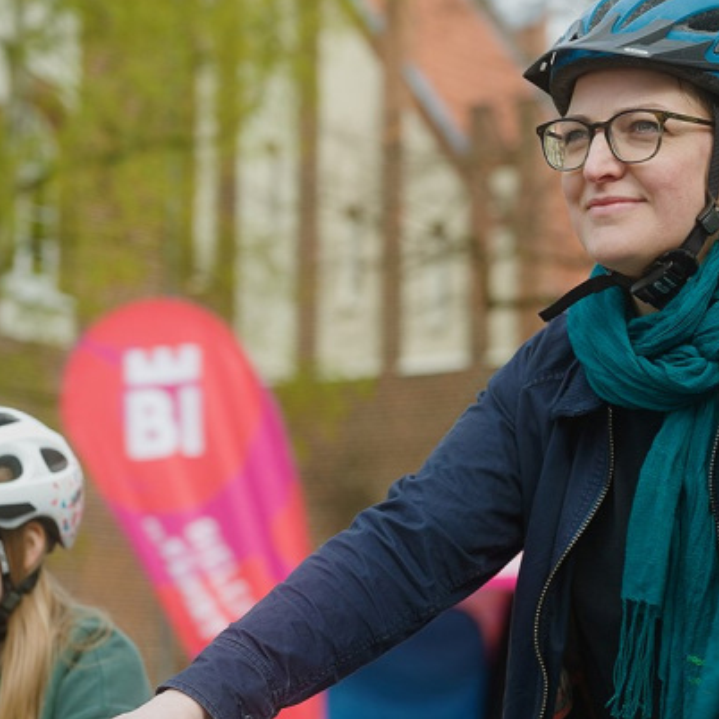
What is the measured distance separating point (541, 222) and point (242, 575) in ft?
32.2

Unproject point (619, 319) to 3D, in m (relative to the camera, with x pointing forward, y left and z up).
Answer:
(3.00, -0.42, 0.07)

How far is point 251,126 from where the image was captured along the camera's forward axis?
15.0 m

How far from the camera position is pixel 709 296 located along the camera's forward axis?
2894 mm

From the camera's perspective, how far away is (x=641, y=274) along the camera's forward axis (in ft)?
9.90

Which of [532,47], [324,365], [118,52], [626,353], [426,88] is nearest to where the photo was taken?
[626,353]

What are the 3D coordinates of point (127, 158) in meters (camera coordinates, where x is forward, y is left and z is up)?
(14.32, 1.78, 1.54)

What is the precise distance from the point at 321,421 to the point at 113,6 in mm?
4489

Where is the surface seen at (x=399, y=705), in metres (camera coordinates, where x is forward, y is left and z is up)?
(11.86, -0.26, -2.23)

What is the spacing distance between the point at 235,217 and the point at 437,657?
670cm

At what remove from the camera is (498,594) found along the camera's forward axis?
39.2 ft

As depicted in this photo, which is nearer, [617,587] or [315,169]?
[617,587]

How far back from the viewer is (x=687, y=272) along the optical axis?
2.96 metres

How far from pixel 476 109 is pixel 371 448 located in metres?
4.94

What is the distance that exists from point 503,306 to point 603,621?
51.5 ft

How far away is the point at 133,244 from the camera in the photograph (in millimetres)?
14790

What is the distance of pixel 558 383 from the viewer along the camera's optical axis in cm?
315

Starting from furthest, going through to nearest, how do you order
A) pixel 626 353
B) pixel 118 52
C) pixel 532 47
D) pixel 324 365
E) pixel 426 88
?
pixel 426 88
pixel 532 47
pixel 324 365
pixel 118 52
pixel 626 353

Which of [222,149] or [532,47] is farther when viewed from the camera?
[532,47]

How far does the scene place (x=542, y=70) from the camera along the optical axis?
10.3 ft

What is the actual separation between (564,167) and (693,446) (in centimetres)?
54

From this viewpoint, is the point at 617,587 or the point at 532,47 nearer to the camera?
the point at 617,587

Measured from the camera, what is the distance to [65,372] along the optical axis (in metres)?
10.1
